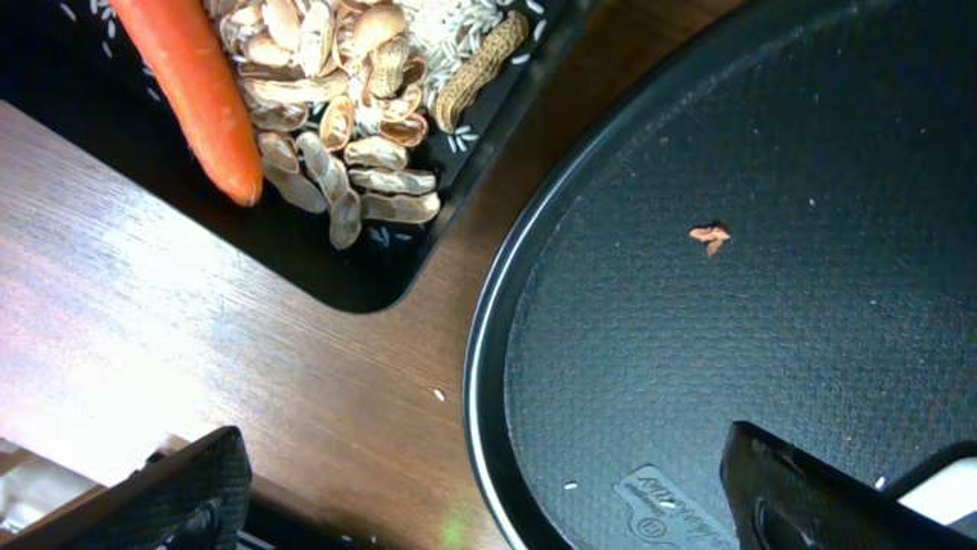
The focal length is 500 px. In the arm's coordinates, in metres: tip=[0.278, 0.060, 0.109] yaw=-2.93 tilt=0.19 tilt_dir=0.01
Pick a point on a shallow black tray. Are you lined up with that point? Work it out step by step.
Shallow black tray: at (77, 89)
Where the gripper would land: (544, 246)
Offset right in the image ≈ -0.183 m
Offset up in the image ≈ 0.058 m
Image right, in the arm's axes = (cos(yaw), sin(yaw)) = (cos(-2.93), sin(-2.93)) = (-0.978, -0.210)
Image up, in the arm's axes = (-sin(yaw), cos(yaw)) = (0.210, -0.978)
Move = offset right × image right + offset up × image up = -0.183 × (-0.978, -0.210) + 0.058 × (0.210, -0.978) = (0.191, -0.018) m
Target = tip + move = (0.278, 0.060) + (0.191, -0.018) = (0.469, 0.042) m
Length of the move = √(0.191² + (-0.018)²) = 0.192 m
Lined up (within 0.02 m)? 0.192 ≥ 0.02, so no
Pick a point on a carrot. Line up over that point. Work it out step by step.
Carrot: at (168, 25)
Where the gripper would land: (544, 246)
Offset right in the image ≈ -0.128 m
Offset up in the image ≈ 0.080 m
Image right, in the arm's axes = (cos(yaw), sin(yaw)) = (cos(-2.93), sin(-2.93)) = (-0.978, -0.210)
Image up, in the arm's axes = (-sin(yaw), cos(yaw)) = (0.210, -0.978)
Move = offset right × image right + offset up × image up = -0.128 × (-0.978, -0.210) + 0.080 × (0.210, -0.978) = (0.142, -0.051) m
Target = tip + move = (0.278, 0.060) + (0.142, -0.051) = (0.420, 0.009) m
Length of the move = √(0.142² + (-0.051)²) = 0.151 m
Lined up before moving (within 0.02 m)? 0.151 ≥ 0.02, so no
